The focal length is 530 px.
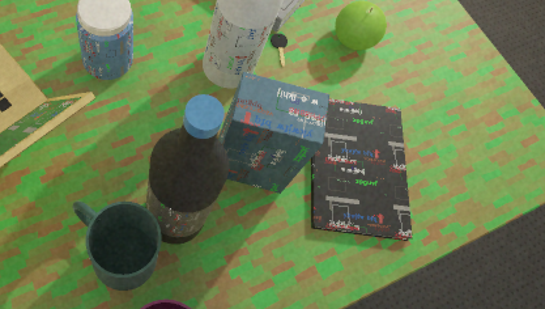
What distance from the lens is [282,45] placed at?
0.800 m

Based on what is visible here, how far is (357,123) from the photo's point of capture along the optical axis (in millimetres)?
770

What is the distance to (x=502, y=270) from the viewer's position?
57.03 inches

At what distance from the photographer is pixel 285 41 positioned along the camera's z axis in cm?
80.4

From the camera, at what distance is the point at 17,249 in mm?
610

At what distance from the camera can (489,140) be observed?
82.5 cm

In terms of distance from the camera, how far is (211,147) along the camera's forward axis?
0.440 m

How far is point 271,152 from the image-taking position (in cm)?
60.3

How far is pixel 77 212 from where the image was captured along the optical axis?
0.594m
